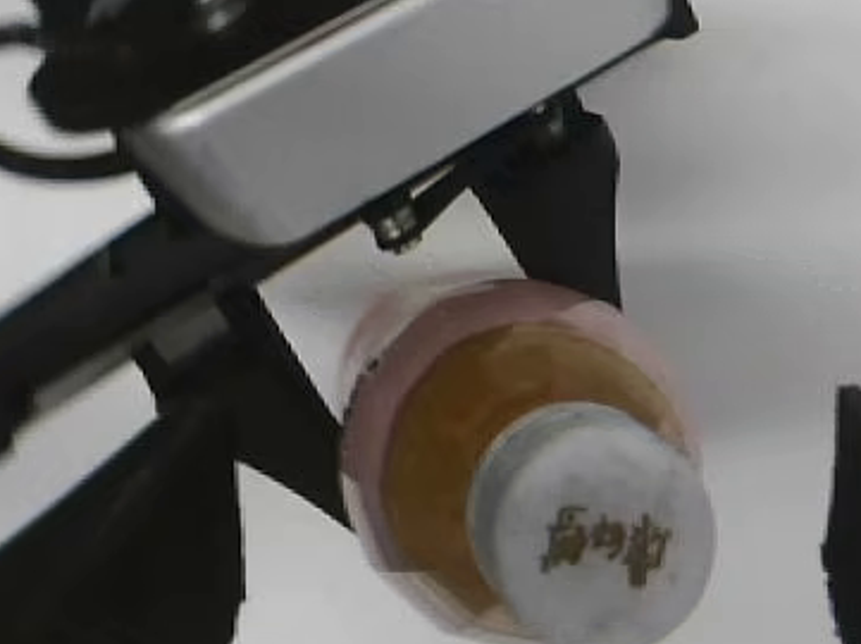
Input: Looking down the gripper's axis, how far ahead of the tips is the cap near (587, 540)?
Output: 20 mm
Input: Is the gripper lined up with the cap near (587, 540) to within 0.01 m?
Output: no
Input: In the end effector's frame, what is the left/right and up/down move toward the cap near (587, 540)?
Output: right: 6 mm, then down: 24 mm
